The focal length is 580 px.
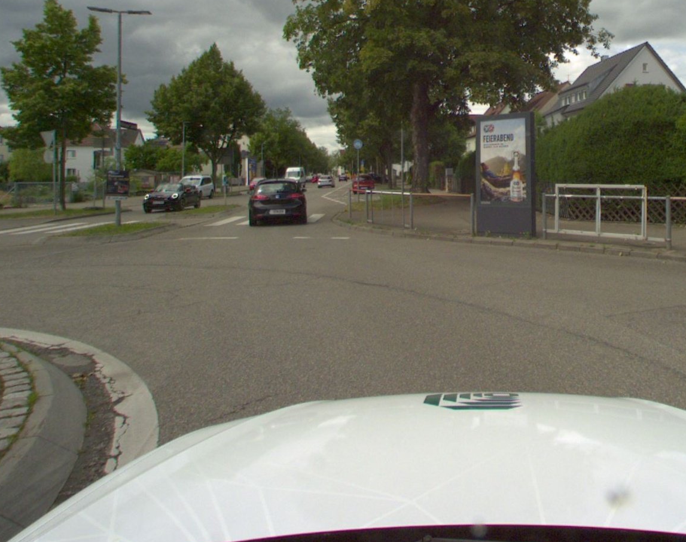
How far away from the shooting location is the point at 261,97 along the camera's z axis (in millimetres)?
52772

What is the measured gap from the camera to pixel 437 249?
1111 cm

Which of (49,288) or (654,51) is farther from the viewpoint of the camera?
(654,51)

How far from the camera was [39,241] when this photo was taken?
1622cm

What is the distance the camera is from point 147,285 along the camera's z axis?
30.7ft

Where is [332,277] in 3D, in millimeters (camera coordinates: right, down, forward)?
(-84, 77, 8968)

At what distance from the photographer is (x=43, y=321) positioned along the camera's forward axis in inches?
299

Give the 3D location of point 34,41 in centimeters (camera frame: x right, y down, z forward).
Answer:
(-1306, -997, 2725)

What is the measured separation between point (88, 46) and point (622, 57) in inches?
1613

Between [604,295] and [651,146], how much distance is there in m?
7.58

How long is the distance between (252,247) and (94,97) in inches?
771

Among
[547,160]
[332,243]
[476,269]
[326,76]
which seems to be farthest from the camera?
[326,76]

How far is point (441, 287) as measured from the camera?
773 cm

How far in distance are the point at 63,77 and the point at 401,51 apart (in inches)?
636

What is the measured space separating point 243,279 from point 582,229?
23.7ft

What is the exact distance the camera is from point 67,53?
2786 cm

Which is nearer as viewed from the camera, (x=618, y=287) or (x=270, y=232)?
(x=618, y=287)

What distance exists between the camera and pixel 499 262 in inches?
363

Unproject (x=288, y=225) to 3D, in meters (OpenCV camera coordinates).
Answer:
(-1.45, -1.35, 17.81)

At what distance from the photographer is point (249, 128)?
52875 millimetres

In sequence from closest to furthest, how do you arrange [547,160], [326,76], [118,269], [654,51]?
1. [118,269]
2. [547,160]
3. [326,76]
4. [654,51]

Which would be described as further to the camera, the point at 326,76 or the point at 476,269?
the point at 326,76

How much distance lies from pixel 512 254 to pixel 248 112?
44.6m
